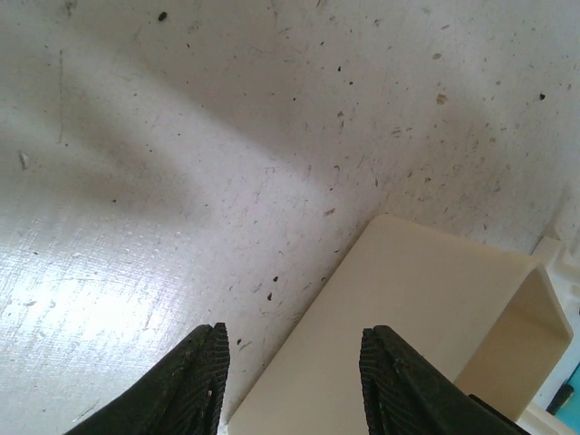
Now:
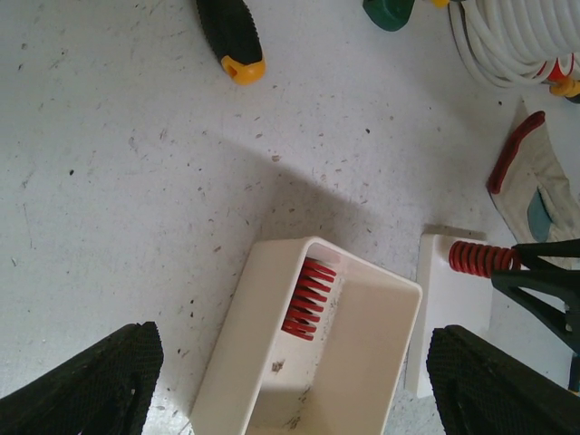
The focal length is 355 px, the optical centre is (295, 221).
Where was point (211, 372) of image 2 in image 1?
[274, 378]
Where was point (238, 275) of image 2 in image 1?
[341, 253]
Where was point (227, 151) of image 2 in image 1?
[393, 66]
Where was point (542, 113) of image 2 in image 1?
out of view
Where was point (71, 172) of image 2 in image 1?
[160, 15]
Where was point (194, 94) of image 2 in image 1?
out of view
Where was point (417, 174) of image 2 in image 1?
[553, 170]
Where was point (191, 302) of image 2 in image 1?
[274, 279]
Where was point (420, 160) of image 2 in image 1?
[564, 154]
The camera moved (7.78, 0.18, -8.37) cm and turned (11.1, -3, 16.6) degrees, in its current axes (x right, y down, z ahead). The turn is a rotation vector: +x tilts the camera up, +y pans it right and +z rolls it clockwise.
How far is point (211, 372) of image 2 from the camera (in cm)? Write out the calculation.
In image 1: (274, 378)
Lens distortion: small
Corrected for the turn = (274, 378) rotated by (-11.1, 3, -16.6) degrees = (353, 465)
Shift in x = 353 - 211 = 142 px
Pixels from centre = 353 - 295 = 58 px
Depth = (focal length * move right - pixels from centre * move ahead) / shift = (355 * 7.78 - 58 * (-8.37)) / 142 = (2761.9 - (-485.46)) / 142 = 3247.36 / 142 = 22.9 cm
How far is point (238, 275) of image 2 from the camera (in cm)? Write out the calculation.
In image 1: (341, 253)
Lens distortion: small
Corrected for the turn = (341, 253) rotated by (-11.1, 3, -16.6) degrees = (379, 306)
Shift in x = 379 - 238 = 141 px
Pixels from centre = 379 - 295 = 84 px
Depth = (focal length * move right - pixels from centre * move ahead) / shift = (355 * 7.78 - 84 * (-8.37)) / 141 = (2761.9 - (-703.08)) / 141 = 3464.98 / 141 = 24.6 cm
